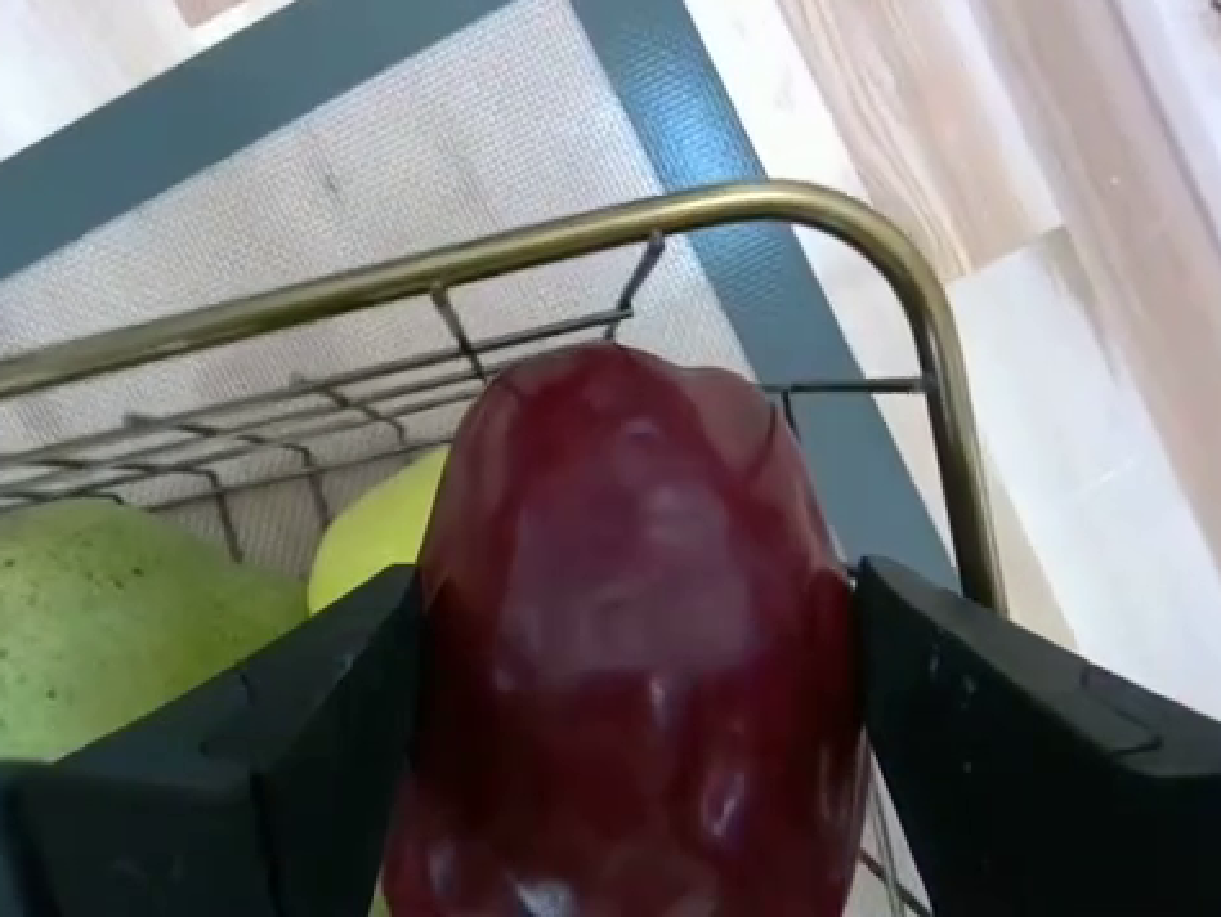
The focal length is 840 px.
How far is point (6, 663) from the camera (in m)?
0.150
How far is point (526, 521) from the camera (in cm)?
9.5
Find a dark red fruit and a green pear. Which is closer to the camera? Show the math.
Dark red fruit: at (616, 663), depth ≈ 8.9 cm
Green pear: at (52, 637), depth ≈ 15.2 cm
Depths: 8.9 < 15.2
Closer: dark red fruit
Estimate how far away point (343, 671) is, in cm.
7.6
